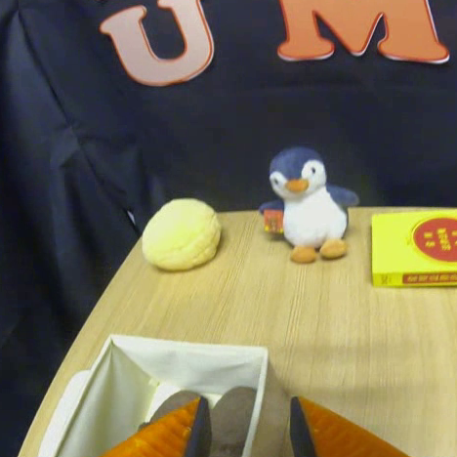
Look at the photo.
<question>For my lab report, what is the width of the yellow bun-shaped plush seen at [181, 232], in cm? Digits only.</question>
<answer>16.7</answer>
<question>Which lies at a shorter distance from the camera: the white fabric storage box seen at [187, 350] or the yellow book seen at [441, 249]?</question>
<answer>white fabric storage box</answer>
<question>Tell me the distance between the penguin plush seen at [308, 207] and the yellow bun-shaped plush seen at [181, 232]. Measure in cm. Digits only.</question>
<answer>24.0</answer>
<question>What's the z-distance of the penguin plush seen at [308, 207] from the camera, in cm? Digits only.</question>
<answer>54.9</answer>
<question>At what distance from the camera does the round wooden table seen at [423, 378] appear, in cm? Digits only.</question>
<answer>37.1</answer>
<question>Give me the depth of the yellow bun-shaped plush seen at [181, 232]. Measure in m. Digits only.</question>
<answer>0.590</answer>
